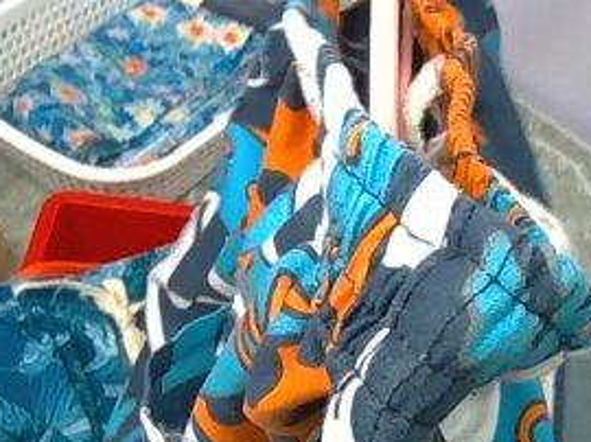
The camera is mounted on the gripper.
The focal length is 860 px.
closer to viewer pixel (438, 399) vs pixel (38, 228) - pixel (438, 399)
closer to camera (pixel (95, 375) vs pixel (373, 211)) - pixel (373, 211)
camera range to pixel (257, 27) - 36 inches
